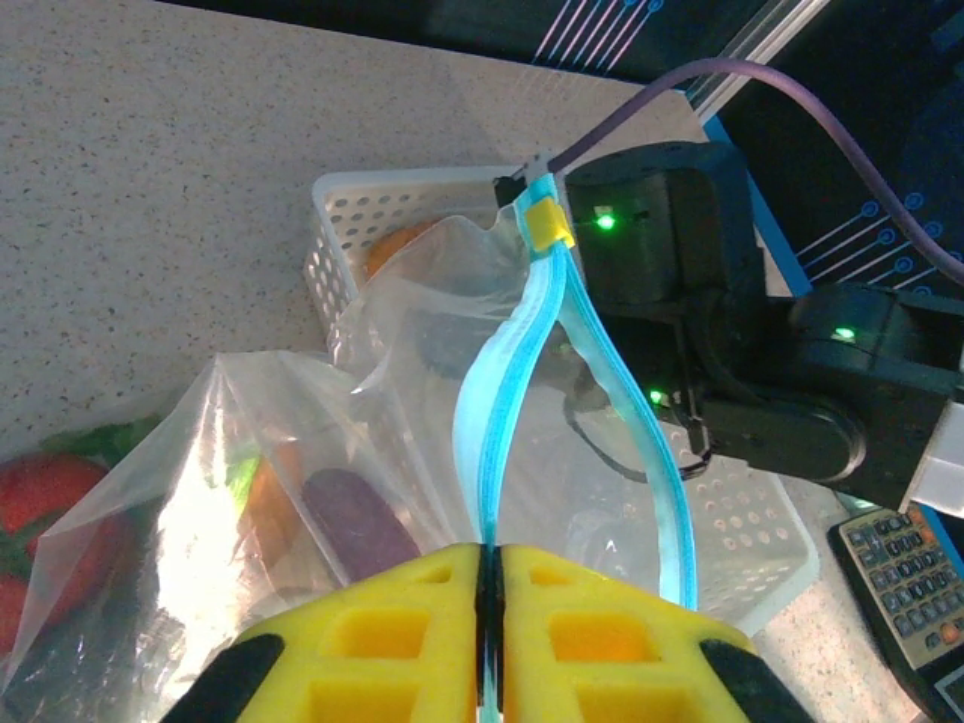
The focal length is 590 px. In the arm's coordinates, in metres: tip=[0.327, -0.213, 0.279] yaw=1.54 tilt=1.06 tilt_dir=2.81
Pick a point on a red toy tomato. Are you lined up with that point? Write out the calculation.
Red toy tomato: pixel (41, 485)
Going straight down, the gripper lands at: (253, 649)
Gap right in the picture ≈ -0.108 m
Gap up in the picture ≈ 0.062 m
Picture right, in the arm's axes = (cos(yaw), sin(yaw)) = (cos(1.54), sin(1.54)) = (0.031, 1.000)
Picture up, in the arm's axes = (-sin(yaw), cos(yaw)) = (-1.000, 0.031)
Move = gap right · picture right + gap up · picture up = -0.108 · (0.031, 1.000) + 0.062 · (-1.000, 0.031) = (-0.065, -0.106) m
New position = tip + move = (0.327, -0.213) + (-0.065, -0.106) = (0.262, -0.319) m
Length of the move = √((-0.065)² + (-0.106)²) = 0.124 m
Lined up (within 0.02 m)? 0.124 ≥ 0.02, so no
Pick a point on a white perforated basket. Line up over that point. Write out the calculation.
White perforated basket: pixel (755, 546)
Going straight down, the gripper lands at: (253, 649)
Gap right in the picture ≈ 0.325 m
Gap up in the picture ≈ 0.075 m
Picture right, in the arm's axes = (cos(yaw), sin(yaw)) = (cos(1.54), sin(1.54)) = (0.031, 1.000)
Picture up, in the arm's axes = (-sin(yaw), cos(yaw)) = (-1.000, 0.031)
Move = gap right · picture right + gap up · picture up = 0.325 · (0.031, 1.000) + 0.075 · (-1.000, 0.031) = (-0.065, 0.327) m
New position = tip + move = (0.327, -0.213) + (-0.065, 0.327) = (0.262, 0.114) m
Length of the move = √((-0.065)² + 0.327²) = 0.333 m
Lined up before moving (within 0.02 m)? 0.333 ≥ 0.02, so no
